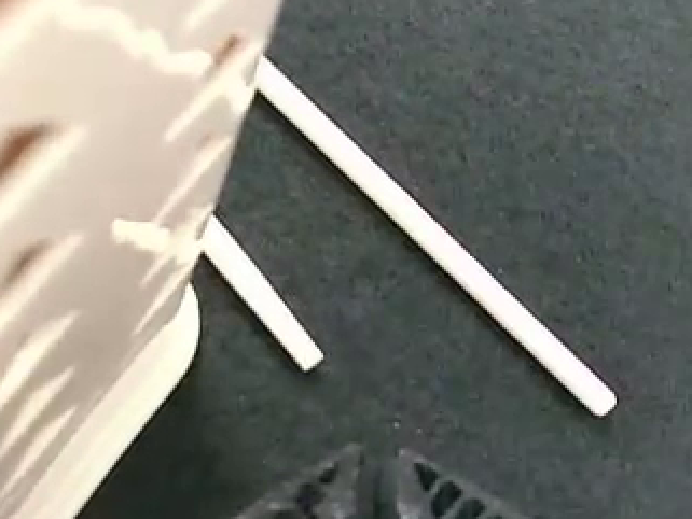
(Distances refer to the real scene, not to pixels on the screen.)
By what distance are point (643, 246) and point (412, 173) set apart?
0.06 meters

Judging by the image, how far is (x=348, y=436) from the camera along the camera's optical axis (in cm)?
21.2

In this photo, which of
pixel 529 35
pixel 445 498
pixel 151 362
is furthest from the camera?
pixel 529 35

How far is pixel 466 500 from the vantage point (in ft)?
0.40

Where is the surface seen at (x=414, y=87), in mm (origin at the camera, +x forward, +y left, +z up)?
(258, -18, 44)

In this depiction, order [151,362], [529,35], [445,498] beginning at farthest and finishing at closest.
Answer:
[529,35], [151,362], [445,498]

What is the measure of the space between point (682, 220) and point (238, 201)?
0.388ft

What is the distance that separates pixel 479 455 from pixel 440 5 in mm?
126

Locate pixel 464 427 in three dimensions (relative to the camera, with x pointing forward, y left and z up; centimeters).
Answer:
(21.8, -2.7, -3.8)

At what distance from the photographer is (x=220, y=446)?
8.09 inches

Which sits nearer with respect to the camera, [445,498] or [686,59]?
[445,498]

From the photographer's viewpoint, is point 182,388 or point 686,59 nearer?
point 182,388

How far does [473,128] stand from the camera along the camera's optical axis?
0.26 m

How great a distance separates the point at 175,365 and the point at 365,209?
6.0 cm

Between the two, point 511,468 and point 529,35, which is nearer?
point 511,468

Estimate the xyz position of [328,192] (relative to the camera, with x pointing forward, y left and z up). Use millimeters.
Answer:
(239, 4, 16)

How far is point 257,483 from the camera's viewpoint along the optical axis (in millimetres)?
203

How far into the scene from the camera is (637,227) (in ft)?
0.83

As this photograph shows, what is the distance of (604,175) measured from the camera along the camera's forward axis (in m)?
0.26

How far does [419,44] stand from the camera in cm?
26.4

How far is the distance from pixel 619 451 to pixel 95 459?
0.12m

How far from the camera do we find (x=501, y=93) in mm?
263
